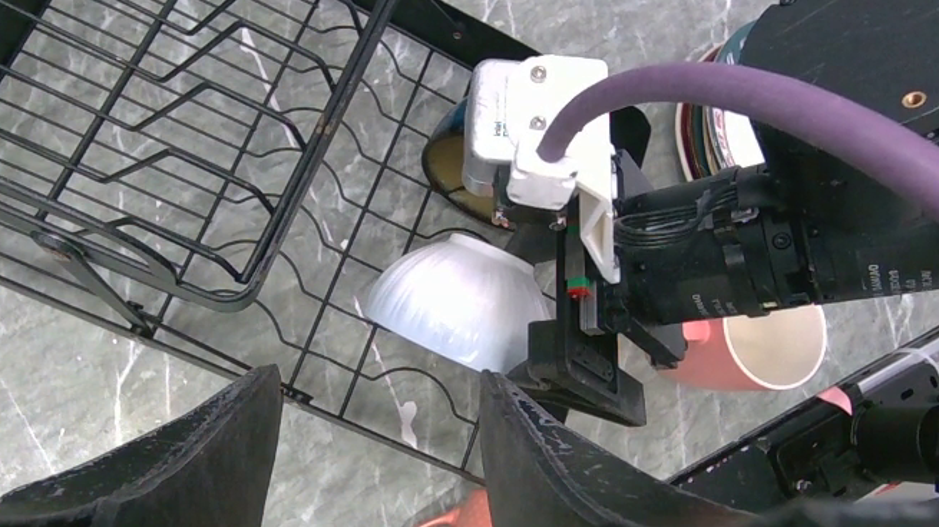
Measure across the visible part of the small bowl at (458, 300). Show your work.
Actual size ≈ 6.8 cm
Edge pixels: (437, 352), (491, 244)
Apparent size = √((491 − 437)² + (352 − 244)²) = 121 px
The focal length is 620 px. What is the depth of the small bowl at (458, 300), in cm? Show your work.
Depth = focal length × actual size / apparent size = 620 × 6.8 / 121 = 34.8 cm
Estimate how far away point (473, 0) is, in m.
0.502
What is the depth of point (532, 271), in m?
0.346
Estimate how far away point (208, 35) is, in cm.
44.1
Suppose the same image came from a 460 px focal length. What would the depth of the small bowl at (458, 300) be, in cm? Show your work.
Depth = focal length × actual size / apparent size = 460 × 6.8 / 121 = 25.9 cm
